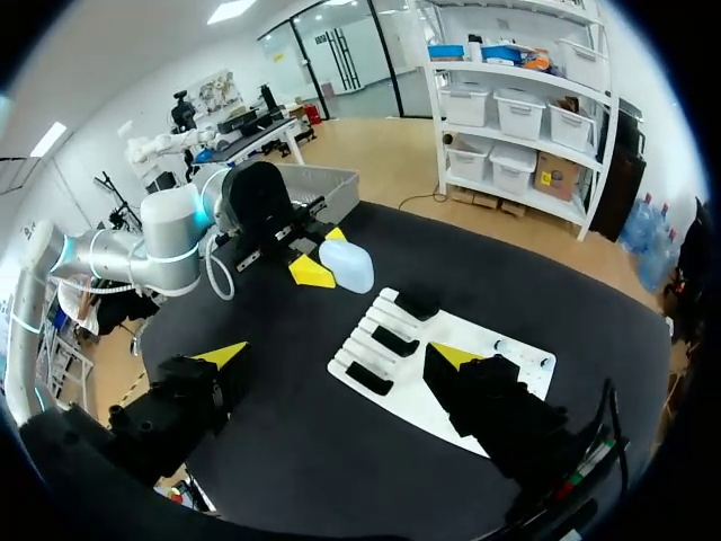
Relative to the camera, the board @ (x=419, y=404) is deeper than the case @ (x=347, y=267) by 5cm.
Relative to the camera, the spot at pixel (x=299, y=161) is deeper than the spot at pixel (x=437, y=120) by 71cm.
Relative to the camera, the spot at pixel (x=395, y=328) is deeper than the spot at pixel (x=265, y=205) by 7cm.
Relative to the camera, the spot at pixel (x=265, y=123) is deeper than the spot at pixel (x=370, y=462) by 149cm.
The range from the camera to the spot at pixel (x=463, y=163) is 140cm.
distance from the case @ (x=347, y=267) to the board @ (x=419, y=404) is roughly 20cm
